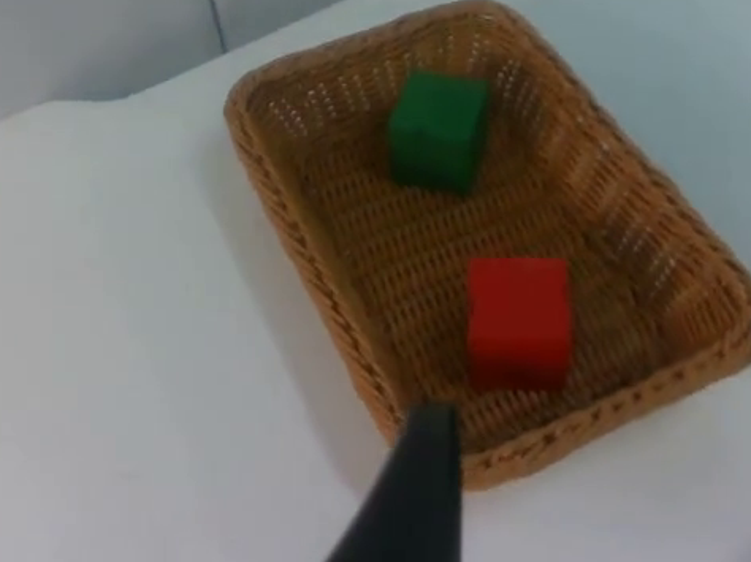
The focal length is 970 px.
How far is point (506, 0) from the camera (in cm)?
70.6
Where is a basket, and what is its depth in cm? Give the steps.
Position in the image: (669, 312)
Edge pixels: (319, 309), (637, 149)
Size in pixels = √((637 − 319)² + (309 − 149)²) = 356 px
True size ≈ 19.4 cm
Depth = focal length × true size / size in pixels = 970 × 19.4 / 356 = 52.9 cm
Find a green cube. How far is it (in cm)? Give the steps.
Position in the image: (441, 114)
Edge pixels: (428, 187), (446, 74)
Size in pixels = √((446 − 428)² + (187 − 74)²) = 114 px
True size ≈ 6.7 cm
Depth = focal length × true size / size in pixels = 970 × 6.7 / 114 = 57.0 cm
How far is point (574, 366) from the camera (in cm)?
50.6
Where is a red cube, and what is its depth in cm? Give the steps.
Position in the image: (522, 317)
Edge pixels: (519, 258), (519, 388)
Size in pixels = 388 − 258 = 130 px
True size ≈ 6.5 cm
Depth = focal length × true size / size in pixels = 970 × 6.5 / 130 = 48.5 cm
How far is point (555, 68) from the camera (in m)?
0.570
